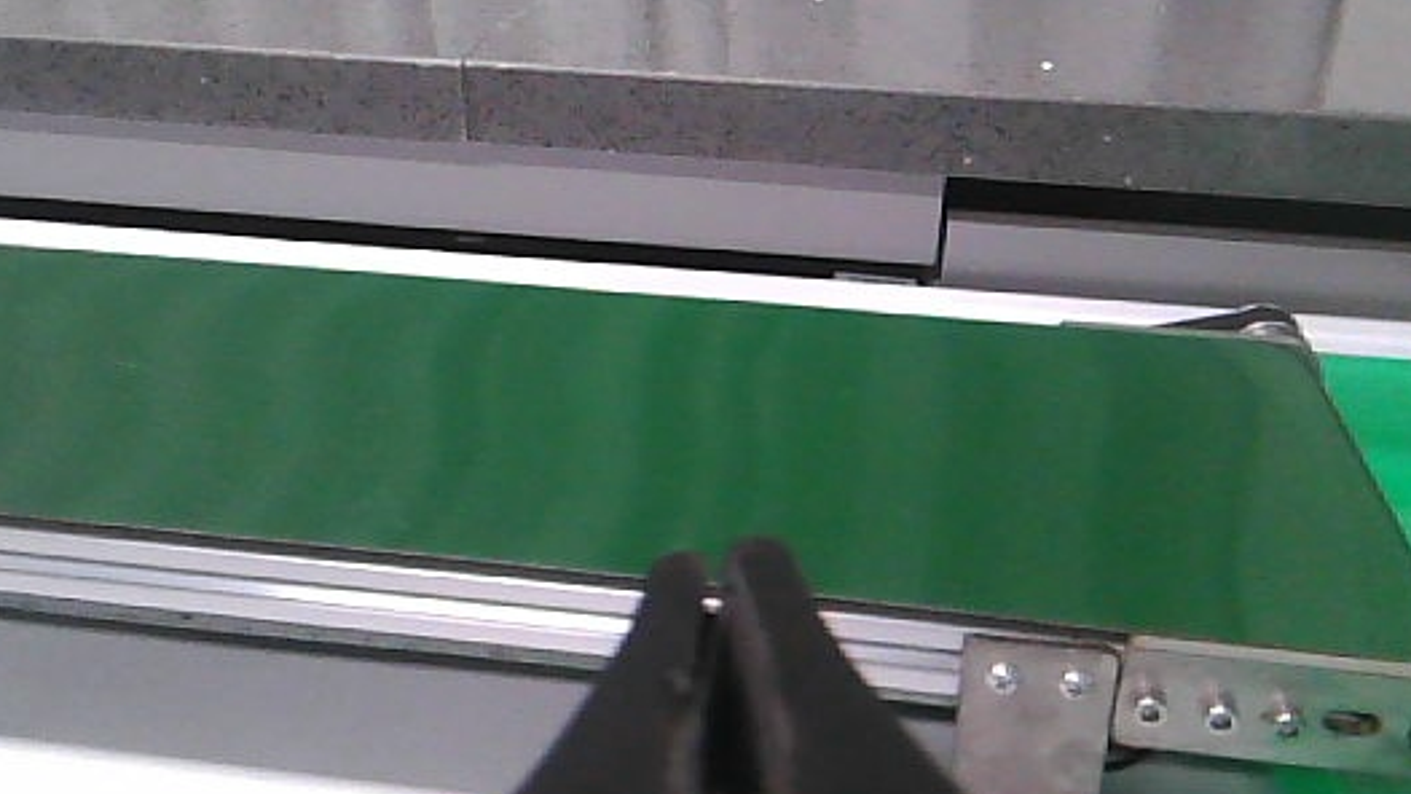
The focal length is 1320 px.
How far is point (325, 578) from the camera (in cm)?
31.8
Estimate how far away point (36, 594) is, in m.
0.330
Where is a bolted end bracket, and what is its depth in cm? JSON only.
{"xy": [1034, 696], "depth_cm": 29.8}
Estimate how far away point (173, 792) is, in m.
0.341
